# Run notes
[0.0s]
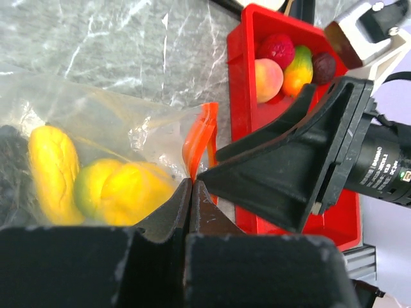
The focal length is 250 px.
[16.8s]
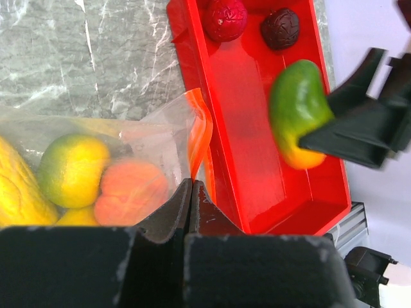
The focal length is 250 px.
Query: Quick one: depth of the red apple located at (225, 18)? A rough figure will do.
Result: Approx. 0.36 m.
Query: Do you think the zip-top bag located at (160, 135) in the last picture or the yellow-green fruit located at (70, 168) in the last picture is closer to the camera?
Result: The yellow-green fruit.
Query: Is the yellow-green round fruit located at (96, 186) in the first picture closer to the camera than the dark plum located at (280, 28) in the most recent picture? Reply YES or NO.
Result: YES.
